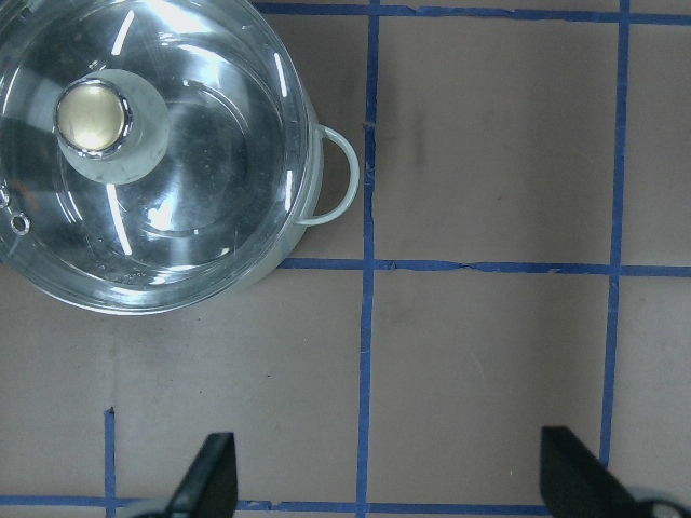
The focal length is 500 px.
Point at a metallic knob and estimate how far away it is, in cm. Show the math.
Location: (92, 116)
Edges: (66, 91), (117, 142)
Size in pixels = sqrt((117 - 66)^2 + (142 - 91)^2) = 72 px
Actual size ≈ 4.0 cm
Depth = focal length * actual size / size in pixels = 500 * 4.0 / 72 = 27.8 cm
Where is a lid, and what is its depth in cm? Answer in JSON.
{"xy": [154, 124], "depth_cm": 30.3}
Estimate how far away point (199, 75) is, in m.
0.40
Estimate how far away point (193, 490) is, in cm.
11.4
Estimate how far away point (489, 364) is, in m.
0.48
